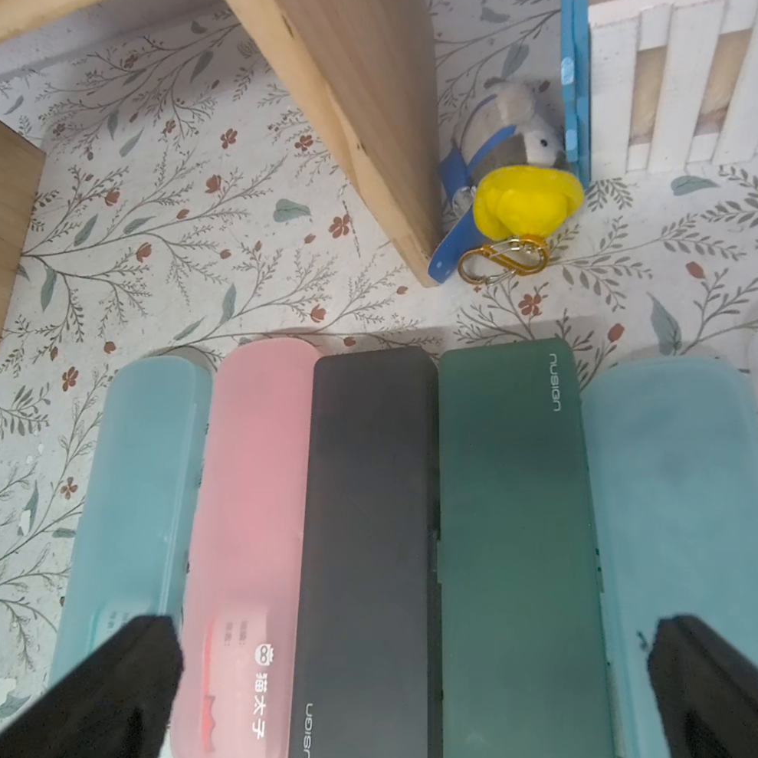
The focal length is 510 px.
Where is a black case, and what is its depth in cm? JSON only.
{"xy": [367, 672], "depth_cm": 23.7}
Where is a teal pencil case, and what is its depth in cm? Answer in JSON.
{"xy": [126, 576], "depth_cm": 30.7}
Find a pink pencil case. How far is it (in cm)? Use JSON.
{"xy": [239, 618], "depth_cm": 27.6}
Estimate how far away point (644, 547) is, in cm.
23.9
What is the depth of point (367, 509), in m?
0.261
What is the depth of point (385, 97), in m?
0.240
